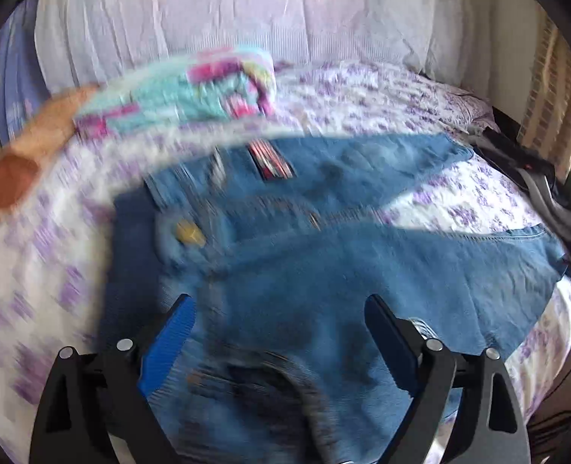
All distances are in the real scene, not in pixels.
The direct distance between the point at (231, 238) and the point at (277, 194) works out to 6.8 centimeters.
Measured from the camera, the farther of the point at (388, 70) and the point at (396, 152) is the point at (388, 70).
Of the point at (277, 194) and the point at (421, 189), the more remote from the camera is the point at (421, 189).
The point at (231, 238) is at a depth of 18.3 centimeters.
